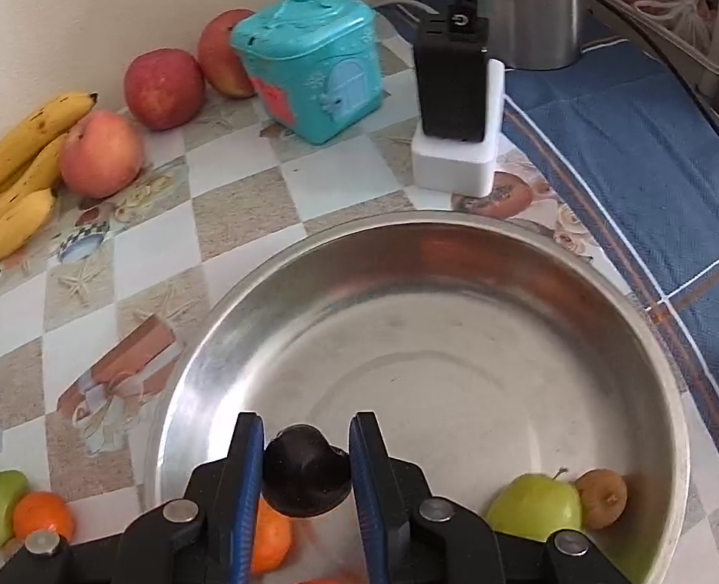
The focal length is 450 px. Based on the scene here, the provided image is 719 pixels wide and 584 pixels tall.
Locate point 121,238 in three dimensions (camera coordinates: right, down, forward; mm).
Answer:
(-171, -41, 293)

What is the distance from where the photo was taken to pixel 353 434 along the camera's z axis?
0.112 m

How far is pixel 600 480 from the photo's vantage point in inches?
5.97

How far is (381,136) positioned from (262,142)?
0.088m

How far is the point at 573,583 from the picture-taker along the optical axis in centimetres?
5.8

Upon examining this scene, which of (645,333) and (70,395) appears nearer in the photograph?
(645,333)

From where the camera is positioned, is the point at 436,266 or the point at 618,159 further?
the point at 618,159

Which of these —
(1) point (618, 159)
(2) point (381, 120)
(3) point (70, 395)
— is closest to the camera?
(3) point (70, 395)

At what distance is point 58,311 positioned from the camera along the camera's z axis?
10.57 inches

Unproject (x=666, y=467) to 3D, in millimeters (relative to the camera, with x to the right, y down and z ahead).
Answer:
(128, 68, 143)

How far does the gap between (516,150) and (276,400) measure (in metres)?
0.217

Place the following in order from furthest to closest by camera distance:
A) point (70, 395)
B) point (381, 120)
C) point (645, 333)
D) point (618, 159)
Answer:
point (381, 120) > point (618, 159) > point (70, 395) > point (645, 333)

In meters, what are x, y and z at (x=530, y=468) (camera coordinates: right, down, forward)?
(0.079, 0.077, 0.182)

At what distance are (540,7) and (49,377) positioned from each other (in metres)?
0.453

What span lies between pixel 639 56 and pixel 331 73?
0.302 m

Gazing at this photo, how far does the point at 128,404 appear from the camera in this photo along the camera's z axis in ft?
0.742

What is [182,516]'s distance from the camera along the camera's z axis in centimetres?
7.2

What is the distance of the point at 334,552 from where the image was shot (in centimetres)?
17.6

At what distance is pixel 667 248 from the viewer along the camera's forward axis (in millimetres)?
224

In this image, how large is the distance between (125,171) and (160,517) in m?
0.310

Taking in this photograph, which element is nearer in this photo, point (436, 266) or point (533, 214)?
point (436, 266)

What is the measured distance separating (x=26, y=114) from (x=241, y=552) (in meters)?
0.494

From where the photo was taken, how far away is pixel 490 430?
19.4 cm
